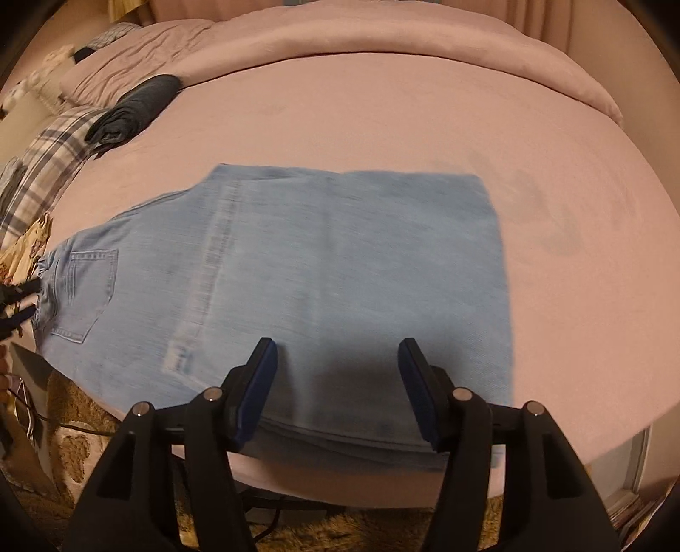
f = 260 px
**Question:** Camera-to-light blue pants at pixel (323, 271) range in centimetres? Use a full sentence. Answer "can't see it" if you can't see it.
**Answer:** From the look of it, the light blue pants at pixel (323, 271) are 16.2 centimetres from the camera.

**Question:** please estimate depth for the spot at (346, 409)
I need it in centimetres. Tell me briefly.
**Answer:** The spot at (346, 409) is at a depth of 12.5 centimetres.

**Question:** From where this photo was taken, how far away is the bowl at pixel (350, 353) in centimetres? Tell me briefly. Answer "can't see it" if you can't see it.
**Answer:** can't see it

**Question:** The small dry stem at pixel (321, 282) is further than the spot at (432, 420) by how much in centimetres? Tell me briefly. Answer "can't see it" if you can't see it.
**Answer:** can't see it

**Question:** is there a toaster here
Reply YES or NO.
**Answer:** NO

